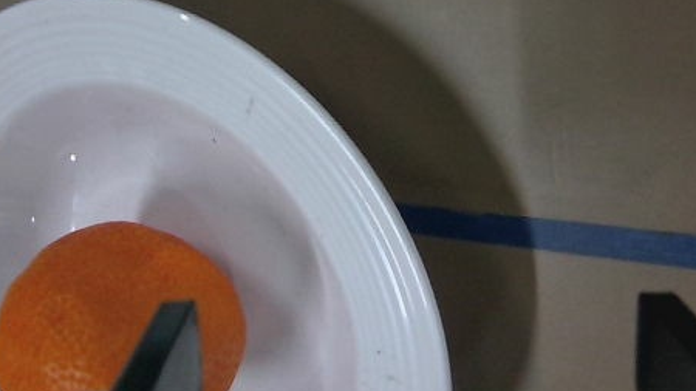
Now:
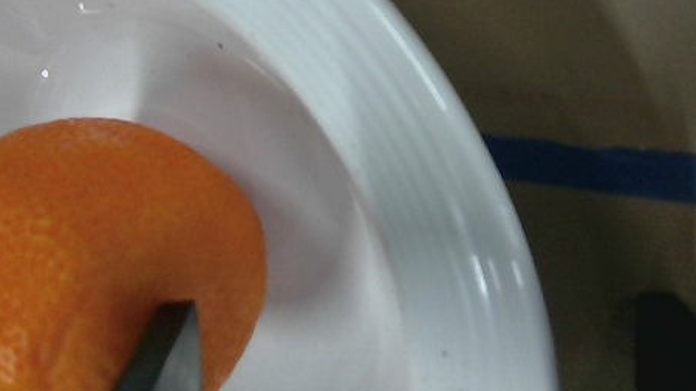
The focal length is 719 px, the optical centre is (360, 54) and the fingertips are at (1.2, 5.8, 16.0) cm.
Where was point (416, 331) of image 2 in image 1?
[360, 339]
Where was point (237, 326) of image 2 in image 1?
[225, 371]
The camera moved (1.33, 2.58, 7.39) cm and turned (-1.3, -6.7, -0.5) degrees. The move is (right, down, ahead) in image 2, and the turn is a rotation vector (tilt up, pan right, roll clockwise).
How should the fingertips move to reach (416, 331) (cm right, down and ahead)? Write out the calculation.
Same point in image 1: (360, 339)
Lens distortion: small
Corrected for the turn = (360, 339) rotated by (1.3, 6.7, 0.5) degrees = (442, 322)
Shift in x = 442 - 416 = 26 px
Pixels from centre = 442 - 360 = 82 px
Depth = (focal length * move right - pixels from centre * move ahead) / shift = (719 * 1.33 - 82 * 7.39) / 26 = (956.27 - 605.98) / 26 = 350.29 / 26 = 13.5 cm
Right of the camera = (x - centre x) * depth / focal length = (416 - 360) * 13.5 / 719 = 1.1 cm
Down from the camera = (y - centre y) * depth / focal length = (331 - 54) * 13.5 / 719 = 5.2 cm
From the fingertips = (right, down, depth) - fingertips = (1.1, 5.2, 13.5) - (1.2, 5.8, 16.0) = (-0.1, -0.6, -2.5) cm
Between the fingers? yes
